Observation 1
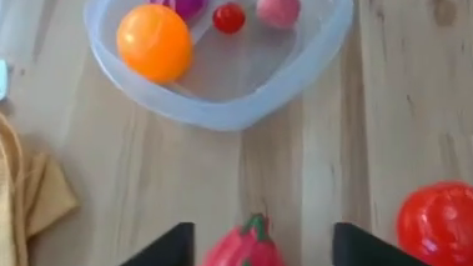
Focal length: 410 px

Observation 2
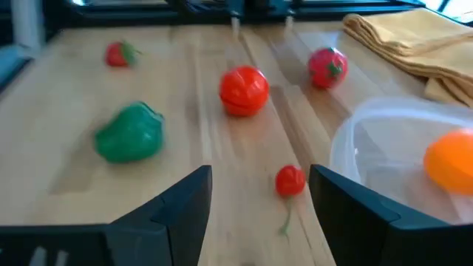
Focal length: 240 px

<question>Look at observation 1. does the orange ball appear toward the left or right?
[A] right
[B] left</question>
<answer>[B] left</answer>
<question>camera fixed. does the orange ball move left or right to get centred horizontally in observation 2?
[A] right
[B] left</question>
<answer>[B] left</answer>
